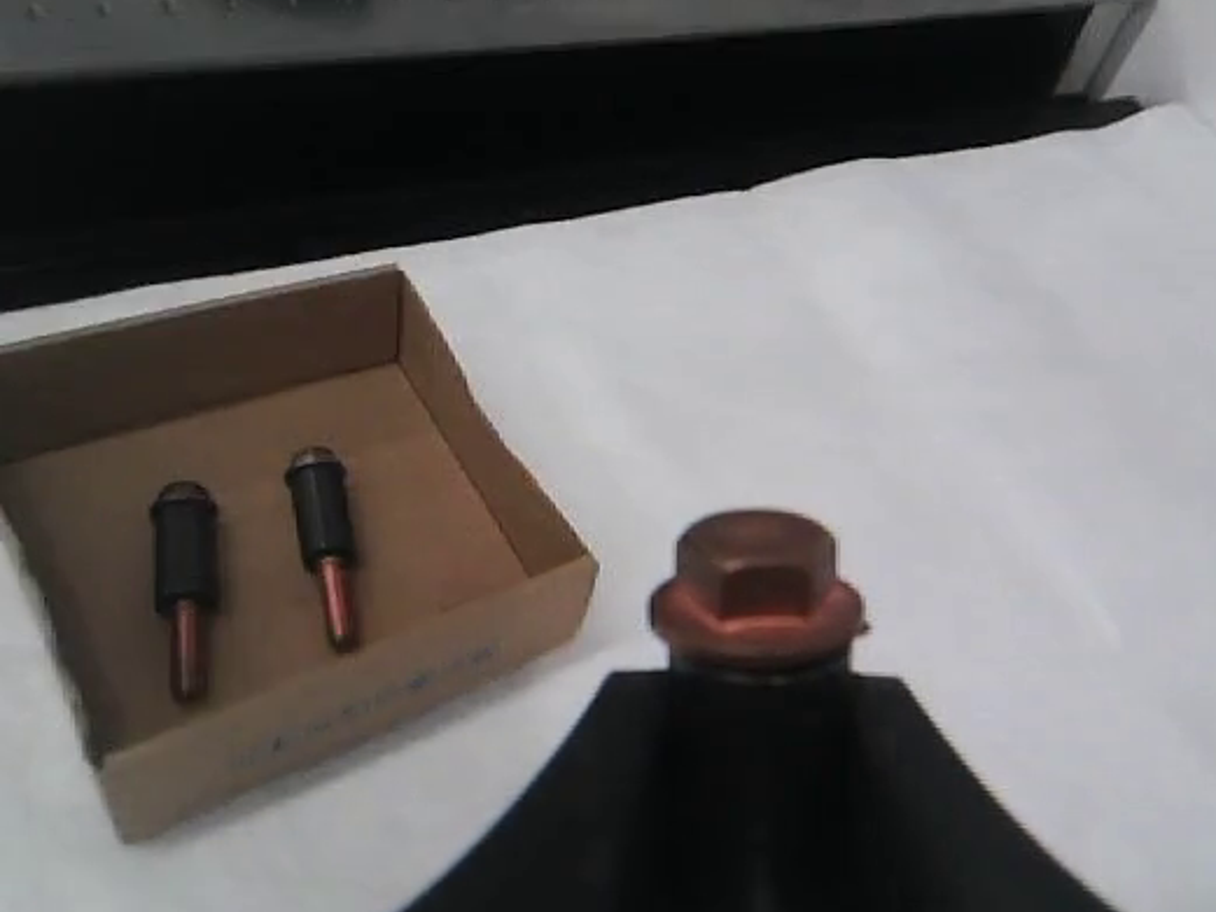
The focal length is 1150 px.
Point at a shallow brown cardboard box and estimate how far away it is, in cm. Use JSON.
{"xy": [474, 574], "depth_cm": 45.3}
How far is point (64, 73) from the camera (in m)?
0.490
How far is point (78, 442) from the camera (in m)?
0.435
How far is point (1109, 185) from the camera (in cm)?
79.8
